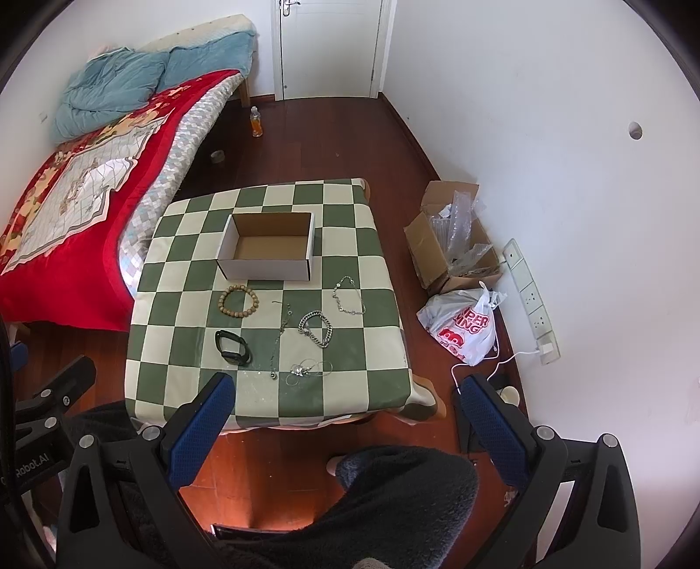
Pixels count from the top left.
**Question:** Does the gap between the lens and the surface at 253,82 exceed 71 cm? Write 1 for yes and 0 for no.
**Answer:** 1

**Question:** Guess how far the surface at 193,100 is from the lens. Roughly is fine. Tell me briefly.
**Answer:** Around 93 cm.

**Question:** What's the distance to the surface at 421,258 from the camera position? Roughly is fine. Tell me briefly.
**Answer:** Approximately 98 cm.

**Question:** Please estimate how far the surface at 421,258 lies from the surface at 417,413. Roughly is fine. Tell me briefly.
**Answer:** I'd say 64 cm.

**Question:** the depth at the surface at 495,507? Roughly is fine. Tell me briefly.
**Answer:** Approximately 65 cm.

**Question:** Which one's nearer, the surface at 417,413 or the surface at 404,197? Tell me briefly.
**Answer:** The surface at 417,413 is nearer the lens.

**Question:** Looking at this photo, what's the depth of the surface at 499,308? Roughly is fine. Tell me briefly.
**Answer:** The camera is 94 cm from the surface at 499,308.

